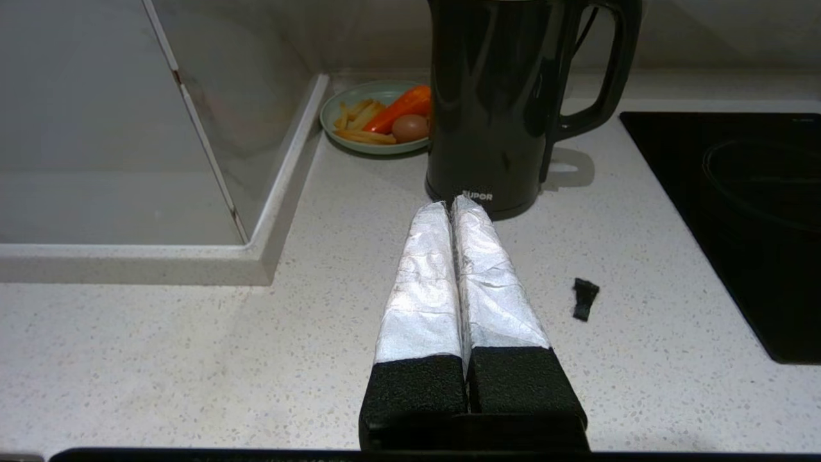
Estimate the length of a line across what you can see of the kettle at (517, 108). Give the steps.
True span ≈ 18.2 cm
Edge pixels: (432, 107), (614, 110)
Apparent span = √((614 − 432)² + (110 − 107)²) = 182 px
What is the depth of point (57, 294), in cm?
41.5
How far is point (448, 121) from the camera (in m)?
0.425
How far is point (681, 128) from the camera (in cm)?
61.6
